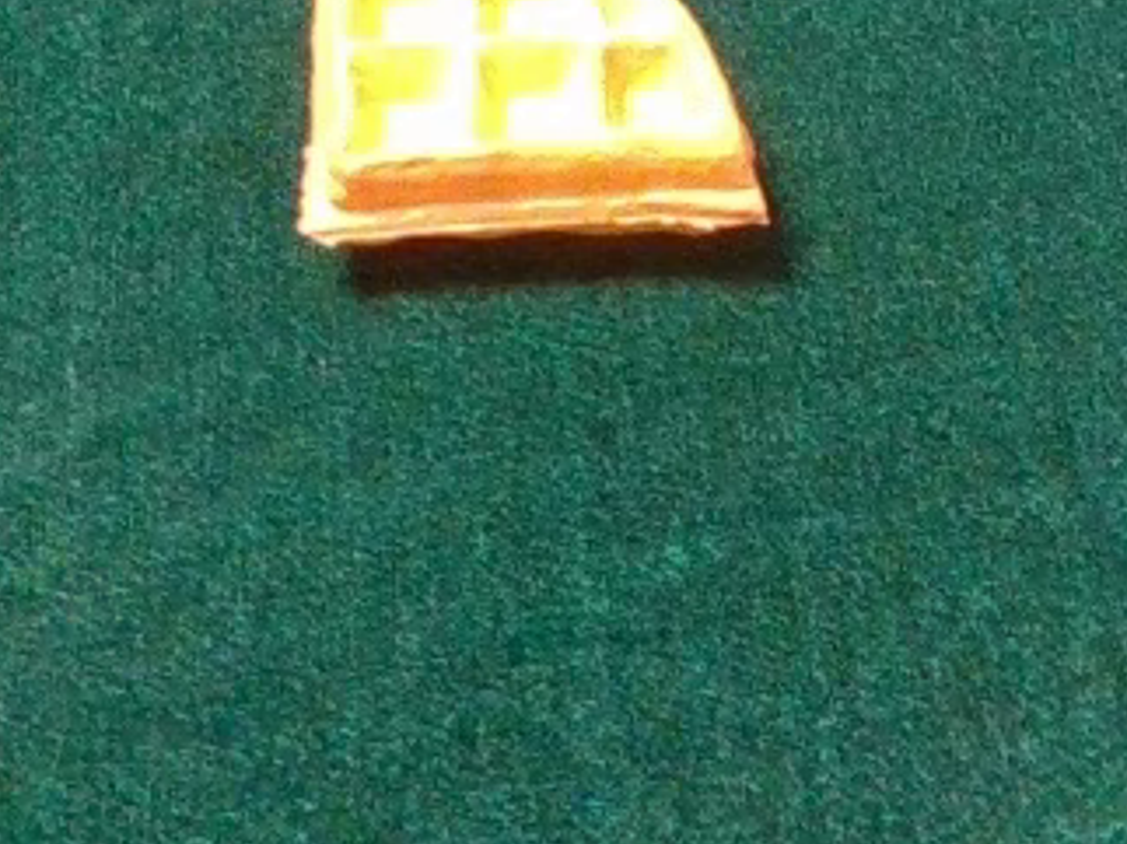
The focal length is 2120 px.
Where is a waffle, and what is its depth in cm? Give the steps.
Pixel: (519, 57)
Endpoints: (309, 47), (708, 47)
Span in the image = 708 - 309 = 399 px
Real span ≈ 7.6 cm
Depth = focal length * real span / span in the image = 2120 * 7.6 / 399 = 40.4 cm
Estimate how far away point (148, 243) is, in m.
0.412
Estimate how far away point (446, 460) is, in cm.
38.8
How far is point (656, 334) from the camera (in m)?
0.402
